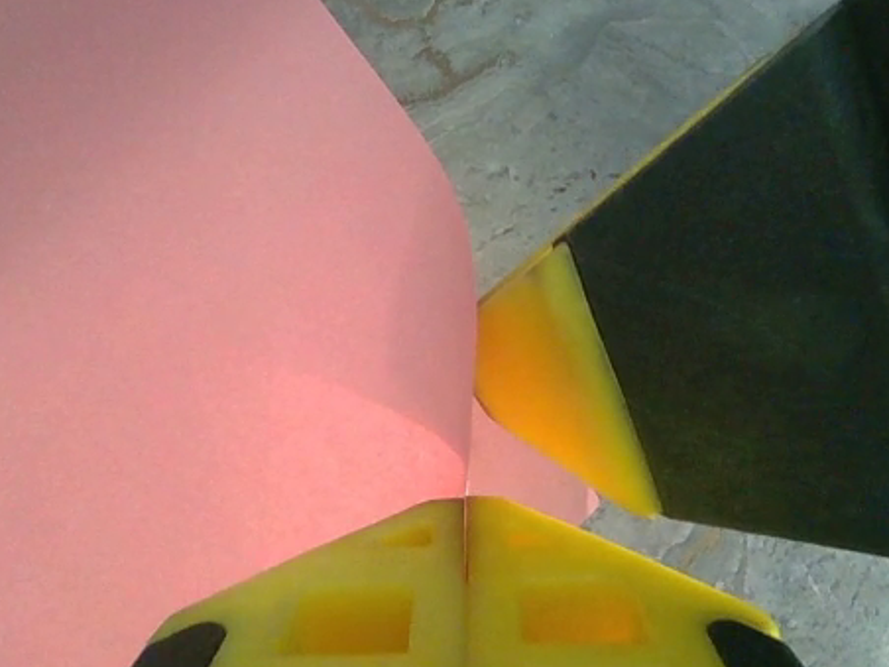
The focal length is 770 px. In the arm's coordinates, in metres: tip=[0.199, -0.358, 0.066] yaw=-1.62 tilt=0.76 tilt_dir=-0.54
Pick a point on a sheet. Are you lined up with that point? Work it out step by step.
Sheet: pixel (126, 233)
Spot straight below the gripper: (348, 503)
Error right in the image ≈ -0.040 m
Error up in the image ≈ 0.045 m
Image right, in the arm's axes = (cos(yaw), sin(yaw)) = (cos(-1.62), sin(-1.62)) = (-0.049, -0.999)
Image up, in the arm's axes = (-sin(yaw), cos(yaw)) = (0.999, -0.049)
Move = error right * image right + error up * image up = -0.040 * (-0.049, -0.999) + 0.045 * (0.999, -0.049) = (0.047, 0.038) m
Target = tip + move = (0.199, -0.358) + (0.047, 0.038) = (0.246, -0.320) m
Distance to move = sqrt(0.047^2 + 0.038^2) = 0.060 m
Lined up (within 0.02 m)? 0.060 >= 0.02, so no
